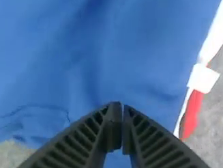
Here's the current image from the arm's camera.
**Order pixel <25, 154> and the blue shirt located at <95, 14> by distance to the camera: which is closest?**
The blue shirt located at <95, 14>.

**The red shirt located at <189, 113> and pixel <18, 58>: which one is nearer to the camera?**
Pixel <18, 58>.

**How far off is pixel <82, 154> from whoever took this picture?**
4.1 inches.

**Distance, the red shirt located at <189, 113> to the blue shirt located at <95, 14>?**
3.8 inches.

